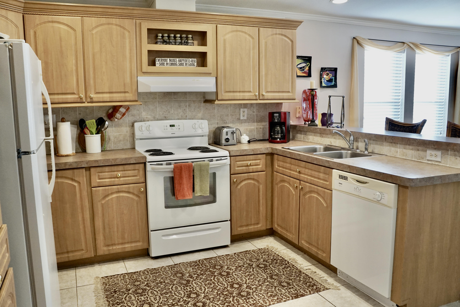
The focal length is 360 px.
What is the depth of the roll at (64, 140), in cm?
314.0
